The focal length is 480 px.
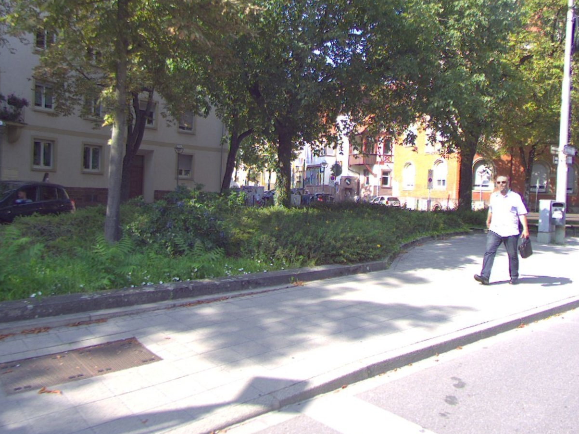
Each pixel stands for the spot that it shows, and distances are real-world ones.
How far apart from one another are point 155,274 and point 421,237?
850cm

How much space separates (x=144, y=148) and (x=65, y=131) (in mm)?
5421

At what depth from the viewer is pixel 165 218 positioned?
8410mm

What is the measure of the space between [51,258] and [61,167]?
20.8 metres

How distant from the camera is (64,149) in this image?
25.1 meters

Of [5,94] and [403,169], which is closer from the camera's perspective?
[5,94]

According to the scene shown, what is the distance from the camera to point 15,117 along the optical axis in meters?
21.8

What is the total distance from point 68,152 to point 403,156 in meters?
33.3

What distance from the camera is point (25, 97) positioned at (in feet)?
75.4

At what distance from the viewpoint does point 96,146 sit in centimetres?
2693

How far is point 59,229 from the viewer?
9.00 meters

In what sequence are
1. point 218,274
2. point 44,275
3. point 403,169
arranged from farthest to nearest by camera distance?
1. point 403,169
2. point 218,274
3. point 44,275

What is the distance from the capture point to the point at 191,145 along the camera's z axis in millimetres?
31862

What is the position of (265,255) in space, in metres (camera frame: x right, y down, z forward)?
(-0.39, 0.58, 7.45)

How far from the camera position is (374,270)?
817 centimetres

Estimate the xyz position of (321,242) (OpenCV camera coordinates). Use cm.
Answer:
(53, 41, 803)

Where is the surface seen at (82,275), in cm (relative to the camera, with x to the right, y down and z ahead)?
(-250, 68, 556)

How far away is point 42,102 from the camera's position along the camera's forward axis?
2398 centimetres

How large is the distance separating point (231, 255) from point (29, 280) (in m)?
3.76

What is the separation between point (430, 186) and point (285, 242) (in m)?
34.6

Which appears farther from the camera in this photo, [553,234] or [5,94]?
[5,94]

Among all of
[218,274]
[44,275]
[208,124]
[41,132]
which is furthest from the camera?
[208,124]

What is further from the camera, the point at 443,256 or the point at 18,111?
the point at 18,111
